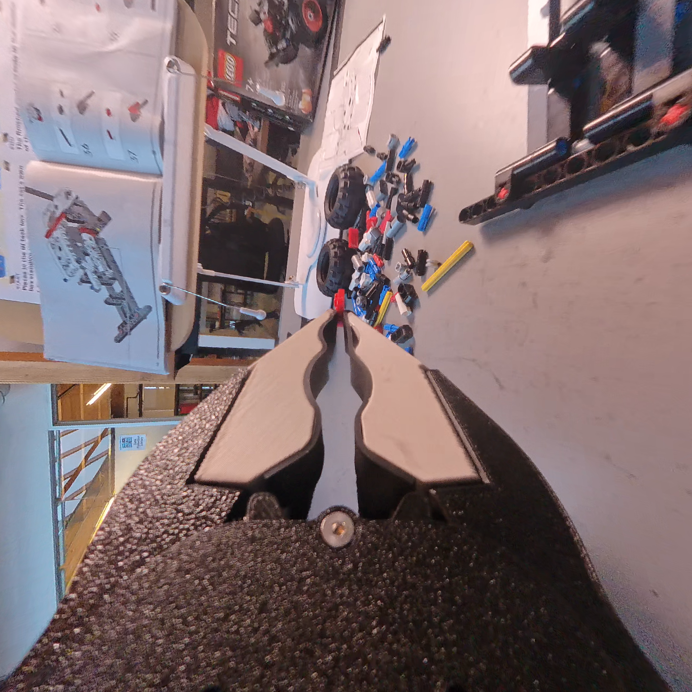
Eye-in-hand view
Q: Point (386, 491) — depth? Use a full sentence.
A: The z-distance from the camera to point (386, 491) is 0.072 metres.
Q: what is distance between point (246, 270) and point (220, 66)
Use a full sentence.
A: The distance of point (246, 270) from point (220, 66) is about 2.054 metres.
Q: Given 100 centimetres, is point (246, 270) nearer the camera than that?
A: no
